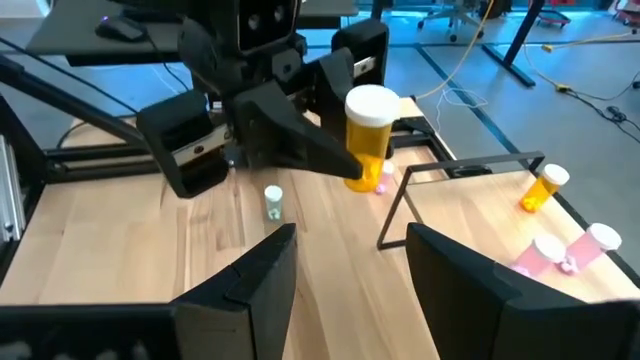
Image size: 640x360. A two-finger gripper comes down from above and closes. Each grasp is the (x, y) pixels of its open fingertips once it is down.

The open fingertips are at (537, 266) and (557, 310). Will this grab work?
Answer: No

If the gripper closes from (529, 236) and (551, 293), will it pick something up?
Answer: Yes

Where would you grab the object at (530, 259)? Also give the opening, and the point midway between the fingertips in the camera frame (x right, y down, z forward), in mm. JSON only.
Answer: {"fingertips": [[524, 243], [542, 283]], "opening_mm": 42, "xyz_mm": [201, 81, 311]}

